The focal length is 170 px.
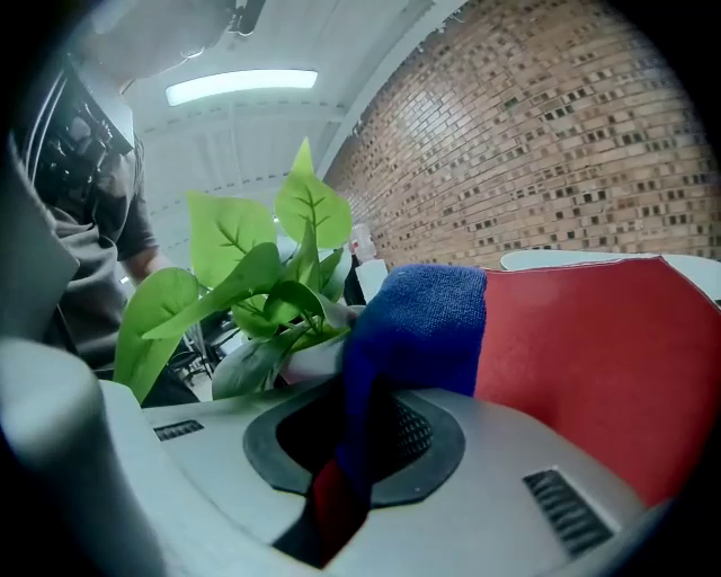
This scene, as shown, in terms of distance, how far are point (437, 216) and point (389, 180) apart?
74.2 centimetres

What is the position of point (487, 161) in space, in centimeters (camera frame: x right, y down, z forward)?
(93.7, -91.2, 87.4)

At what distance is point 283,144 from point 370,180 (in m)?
1.808

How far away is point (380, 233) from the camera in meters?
2.211

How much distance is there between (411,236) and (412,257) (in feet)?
0.805

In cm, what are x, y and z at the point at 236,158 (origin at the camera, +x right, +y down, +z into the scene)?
(-197.8, -214.7, 204.4)

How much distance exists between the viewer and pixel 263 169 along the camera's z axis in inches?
106.06

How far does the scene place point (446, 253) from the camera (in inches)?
58.49

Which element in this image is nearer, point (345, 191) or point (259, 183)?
point (345, 191)

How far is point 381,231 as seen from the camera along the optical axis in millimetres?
2175

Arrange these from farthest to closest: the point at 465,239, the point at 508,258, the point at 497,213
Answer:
the point at 465,239, the point at 497,213, the point at 508,258

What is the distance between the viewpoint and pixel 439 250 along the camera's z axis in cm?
154.0

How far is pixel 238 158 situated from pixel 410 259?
3.212 meters

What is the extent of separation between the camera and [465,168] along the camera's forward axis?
1030 millimetres

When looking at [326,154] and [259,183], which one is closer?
[326,154]

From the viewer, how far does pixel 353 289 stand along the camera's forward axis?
276.4cm

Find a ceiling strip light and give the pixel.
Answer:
[243, 82]

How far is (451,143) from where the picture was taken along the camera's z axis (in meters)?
1.021

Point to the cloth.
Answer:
(421, 328)
